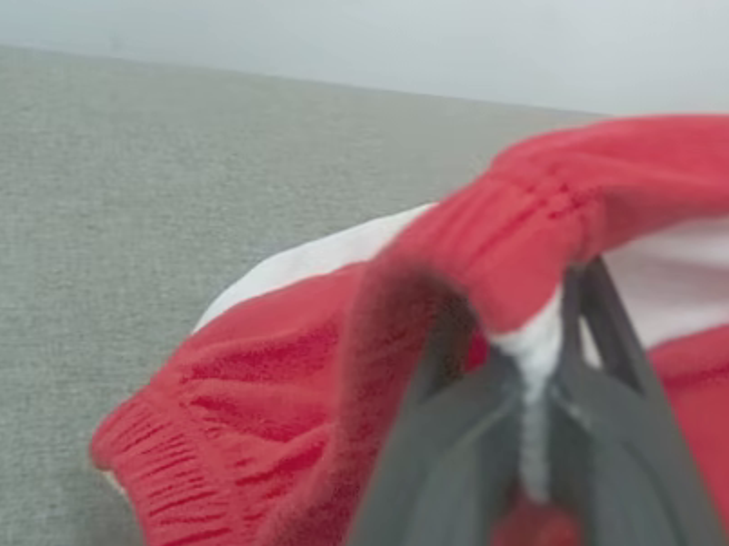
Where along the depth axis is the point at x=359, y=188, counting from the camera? 36.7 centimeters
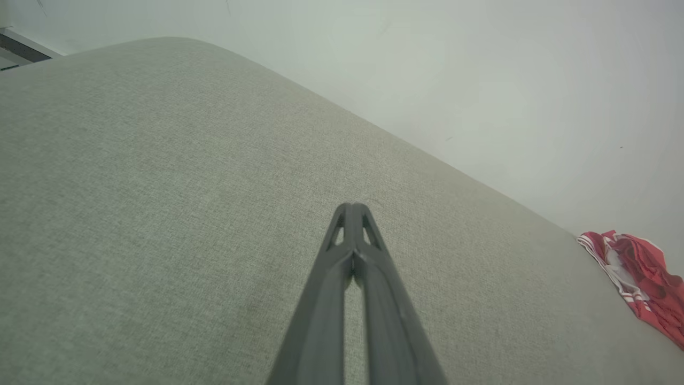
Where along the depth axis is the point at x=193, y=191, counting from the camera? 19.4 centimeters
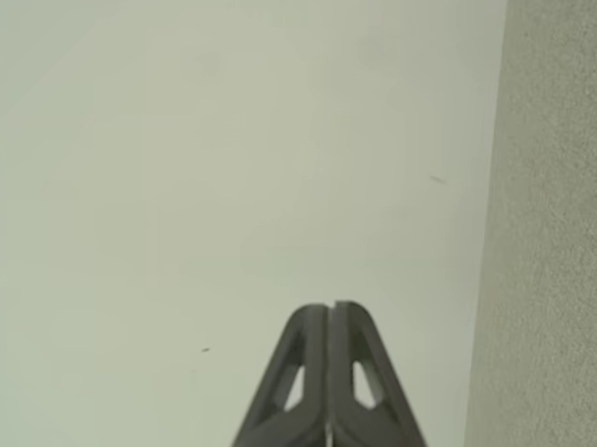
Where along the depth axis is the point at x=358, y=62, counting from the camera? 60.5 centimeters
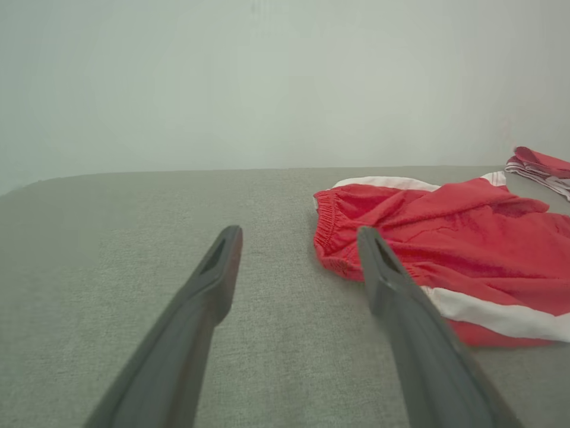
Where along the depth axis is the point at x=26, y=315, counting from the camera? 21.5 centimeters
